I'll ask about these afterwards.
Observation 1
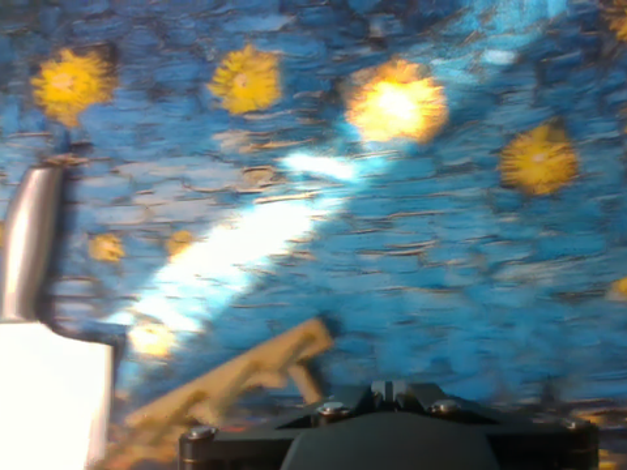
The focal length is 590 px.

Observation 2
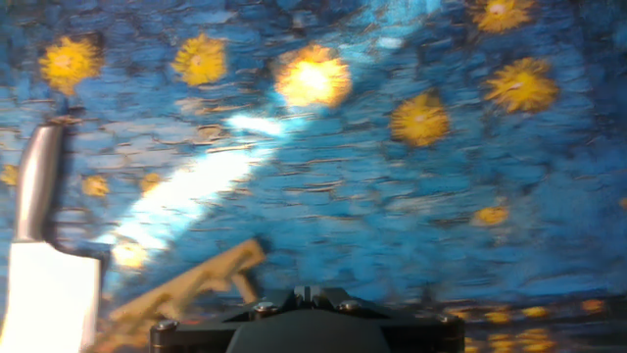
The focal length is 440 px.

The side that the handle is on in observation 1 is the left.
